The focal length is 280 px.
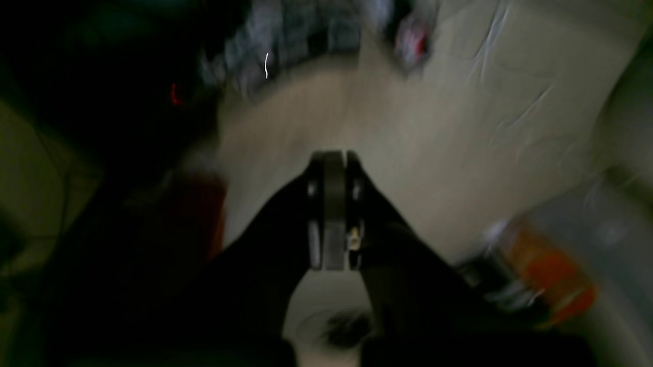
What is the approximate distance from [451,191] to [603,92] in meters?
0.128

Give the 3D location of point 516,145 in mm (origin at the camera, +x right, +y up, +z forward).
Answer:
(147, 33, 219)

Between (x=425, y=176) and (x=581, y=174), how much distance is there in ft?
0.500

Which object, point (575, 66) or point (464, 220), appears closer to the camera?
point (575, 66)

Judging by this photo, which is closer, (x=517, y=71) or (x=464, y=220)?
(x=517, y=71)

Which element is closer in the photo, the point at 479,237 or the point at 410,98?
the point at 410,98

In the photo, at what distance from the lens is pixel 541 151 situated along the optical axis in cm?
22.6

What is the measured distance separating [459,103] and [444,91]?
0.016m

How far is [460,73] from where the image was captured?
0.178 m

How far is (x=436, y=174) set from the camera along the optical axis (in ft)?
0.739

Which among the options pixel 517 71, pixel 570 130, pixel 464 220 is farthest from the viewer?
pixel 464 220

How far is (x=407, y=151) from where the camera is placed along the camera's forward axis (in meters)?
0.208

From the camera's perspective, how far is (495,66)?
0.584ft

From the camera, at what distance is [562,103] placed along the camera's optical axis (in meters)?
0.202

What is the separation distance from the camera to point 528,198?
0.258 meters

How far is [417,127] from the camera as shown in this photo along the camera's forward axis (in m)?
0.197

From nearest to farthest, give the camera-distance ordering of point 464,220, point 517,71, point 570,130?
point 517,71, point 570,130, point 464,220

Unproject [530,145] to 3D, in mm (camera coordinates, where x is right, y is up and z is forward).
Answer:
(159, 33, 220)

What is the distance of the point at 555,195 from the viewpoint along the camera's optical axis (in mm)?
260

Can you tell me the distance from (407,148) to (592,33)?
0.135 metres

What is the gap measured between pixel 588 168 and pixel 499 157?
9.8 centimetres

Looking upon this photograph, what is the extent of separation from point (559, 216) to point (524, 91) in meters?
0.153

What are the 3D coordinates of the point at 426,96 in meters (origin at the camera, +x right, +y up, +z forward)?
(0.063, 0.060, 0.184)
